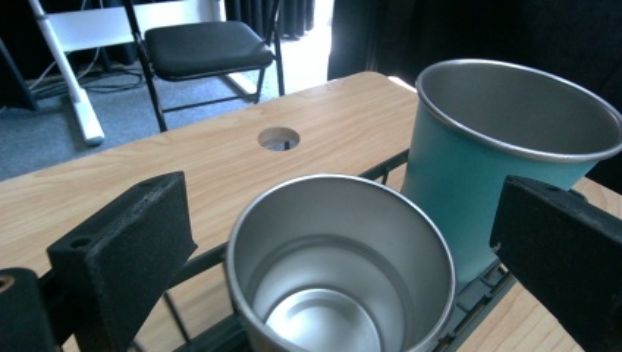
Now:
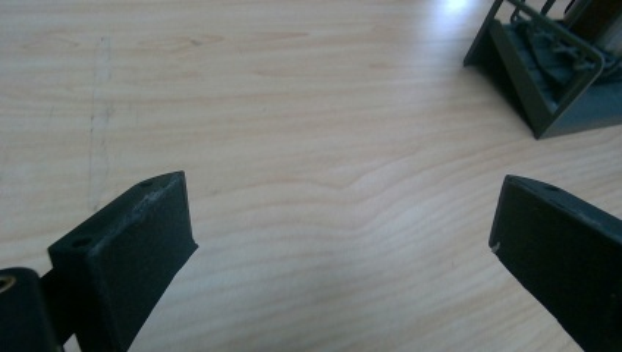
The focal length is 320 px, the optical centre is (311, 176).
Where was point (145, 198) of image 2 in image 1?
on the gripper
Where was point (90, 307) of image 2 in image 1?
on the gripper
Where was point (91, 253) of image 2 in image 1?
on the gripper
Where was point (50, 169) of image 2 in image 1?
out of view
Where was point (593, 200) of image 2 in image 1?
out of view
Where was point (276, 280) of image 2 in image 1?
out of view
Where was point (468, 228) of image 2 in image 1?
out of view
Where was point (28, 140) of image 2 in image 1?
out of view
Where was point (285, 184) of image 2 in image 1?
out of view
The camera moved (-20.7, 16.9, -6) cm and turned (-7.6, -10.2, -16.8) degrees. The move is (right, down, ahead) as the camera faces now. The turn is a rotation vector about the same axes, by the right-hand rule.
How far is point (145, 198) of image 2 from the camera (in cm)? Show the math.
In image 1: it moves with the camera, so can't triangulate
Estimated depth: about 7.3 cm
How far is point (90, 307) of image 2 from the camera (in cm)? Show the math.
In image 1: it moves with the camera, so can't triangulate
Estimated depth: about 5.8 cm
